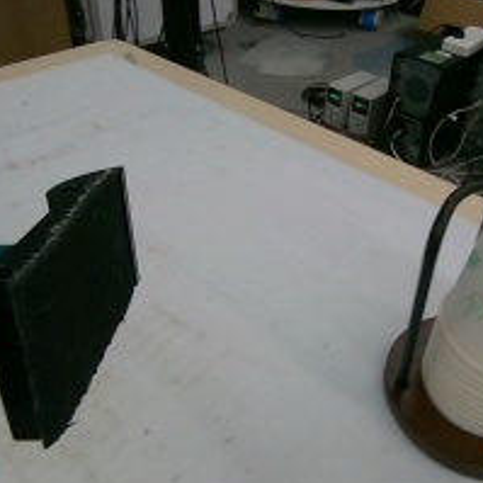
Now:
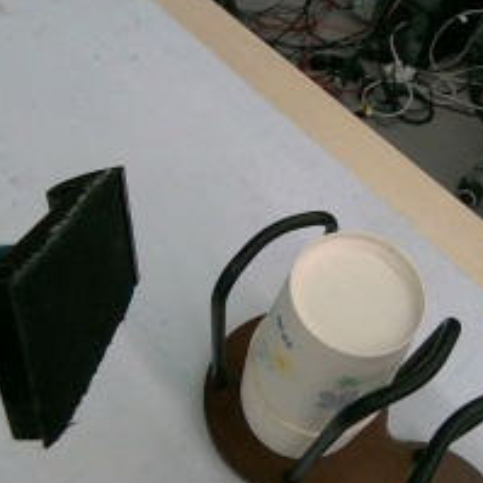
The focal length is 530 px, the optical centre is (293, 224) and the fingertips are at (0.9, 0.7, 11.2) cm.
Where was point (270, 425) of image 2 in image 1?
[476, 397]
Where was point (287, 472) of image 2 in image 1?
out of view
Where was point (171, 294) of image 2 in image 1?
[322, 321]
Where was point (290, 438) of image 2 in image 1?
out of view
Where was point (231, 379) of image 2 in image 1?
[412, 378]
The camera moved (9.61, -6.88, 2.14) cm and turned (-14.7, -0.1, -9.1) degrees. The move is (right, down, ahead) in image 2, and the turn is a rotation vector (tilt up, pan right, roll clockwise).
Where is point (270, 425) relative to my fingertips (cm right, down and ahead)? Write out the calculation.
Same point in image 1: (476, 397)
Lens distortion: small
With the camera's turn undone = (476, 397) rotated by (14.7, 0.1, 9.1) degrees = (450, 281)
Parallax in x = 450 - 270 = 180 px
Pixels from centre = 450 - 293 = 157 px
Depth = (focal length * move right - pixels from centre * move ahead) / parallax = (530 * 9.61 - 157 * 2.14) / 180 = (5093.3 - 335.98) / 180 = 4757.32 / 180 = 26.4 cm
Right of the camera = (x - centre x) * depth / focal length = (270 - 293) * 26.4 / 530 = -1.1 cm
Down from the camera = (y - centre y) * depth / focal length = (425 - 224) * 26.4 / 530 = 10.0 cm
Offset = (right, down, depth) - fingertips = (-1.1, 10.0, 26.4) - (0.9, 0.7, 11.2) = (-2.0, 9.3, 15.2) cm
Between the fingers? no
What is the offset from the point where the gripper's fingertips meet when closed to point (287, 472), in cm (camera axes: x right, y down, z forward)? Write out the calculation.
Same point in image 1: out of view, so can't triangulate
Depth by eye: about 27.6 cm
Right of the camera = (x - centre x) * depth / focal length = (287 - 293) * 27.6 / 530 = -0.3 cm
Down from the camera = (y - centre y) * depth / focal length = (472 - 224) * 27.6 / 530 = 12.9 cm
Offset = (right, down, depth) - fingertips = (-0.3, 12.9, 27.6) - (0.9, 0.7, 11.2) = (-1.2, 12.2, 16.4) cm
Between the fingers? no
